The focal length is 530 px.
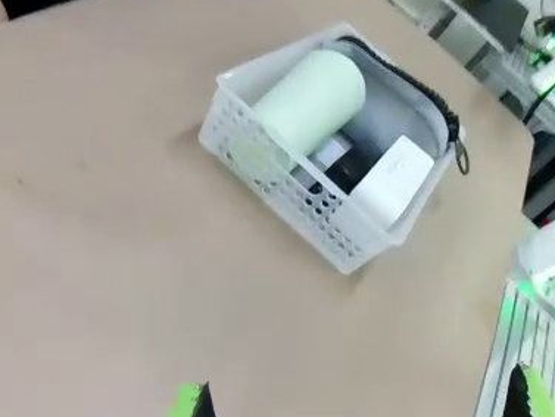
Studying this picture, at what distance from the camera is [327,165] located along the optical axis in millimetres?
565

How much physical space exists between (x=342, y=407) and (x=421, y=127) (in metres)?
0.331

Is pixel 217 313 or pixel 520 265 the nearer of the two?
pixel 217 313

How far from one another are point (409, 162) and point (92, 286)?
0.325 m

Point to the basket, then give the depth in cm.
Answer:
[277,174], 46.4 cm

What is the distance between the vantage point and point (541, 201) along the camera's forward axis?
1900 millimetres

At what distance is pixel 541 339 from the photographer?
822mm

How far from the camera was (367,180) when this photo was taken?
0.468 metres

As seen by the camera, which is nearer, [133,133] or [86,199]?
[86,199]

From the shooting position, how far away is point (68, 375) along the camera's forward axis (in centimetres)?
31.4

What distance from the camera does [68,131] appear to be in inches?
16.81

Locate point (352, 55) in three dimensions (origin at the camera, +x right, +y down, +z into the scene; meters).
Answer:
(0.084, -0.176, 0.592)

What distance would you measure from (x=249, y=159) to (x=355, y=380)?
0.212 metres

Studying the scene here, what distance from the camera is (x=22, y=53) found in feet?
1.480

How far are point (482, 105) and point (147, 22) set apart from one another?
614 mm

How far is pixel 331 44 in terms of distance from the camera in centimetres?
59.0

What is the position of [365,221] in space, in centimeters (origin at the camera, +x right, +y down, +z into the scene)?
(7.3, 1.1, 43.8)

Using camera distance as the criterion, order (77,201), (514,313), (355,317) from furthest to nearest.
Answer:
(514,313) > (355,317) > (77,201)
